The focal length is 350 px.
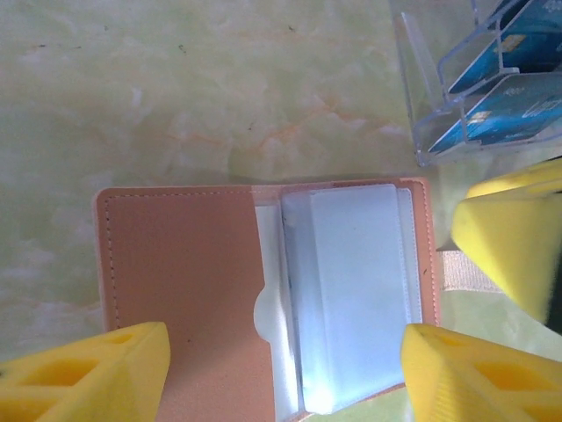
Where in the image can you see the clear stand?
[421, 132]

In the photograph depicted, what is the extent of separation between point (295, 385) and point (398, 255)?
0.078 metres

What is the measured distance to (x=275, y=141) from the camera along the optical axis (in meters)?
0.158

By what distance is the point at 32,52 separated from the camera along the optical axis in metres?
0.125

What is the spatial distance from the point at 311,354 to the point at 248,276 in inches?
2.01

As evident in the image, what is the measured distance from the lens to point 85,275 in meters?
0.128

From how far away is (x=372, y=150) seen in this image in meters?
0.177

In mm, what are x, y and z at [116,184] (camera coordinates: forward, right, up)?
(133, -64, 10)

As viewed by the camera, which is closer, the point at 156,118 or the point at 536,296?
the point at 536,296

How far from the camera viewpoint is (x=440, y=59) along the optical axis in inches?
7.74

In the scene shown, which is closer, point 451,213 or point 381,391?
point 381,391

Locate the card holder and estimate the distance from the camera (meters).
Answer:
(194, 290), 0.125 meters

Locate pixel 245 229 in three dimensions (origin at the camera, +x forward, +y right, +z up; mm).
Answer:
(136, -14, -8)

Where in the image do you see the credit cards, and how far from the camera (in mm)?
(509,119), 179 mm

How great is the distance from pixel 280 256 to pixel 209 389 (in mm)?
60

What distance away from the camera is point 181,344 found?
0.122 meters

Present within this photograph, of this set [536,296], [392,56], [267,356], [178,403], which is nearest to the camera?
[536,296]

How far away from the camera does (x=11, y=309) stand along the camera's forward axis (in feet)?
0.392

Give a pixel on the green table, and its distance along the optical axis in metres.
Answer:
(220, 96), 0.150 metres

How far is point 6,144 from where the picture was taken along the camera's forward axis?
121 millimetres

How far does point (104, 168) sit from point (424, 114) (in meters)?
0.163
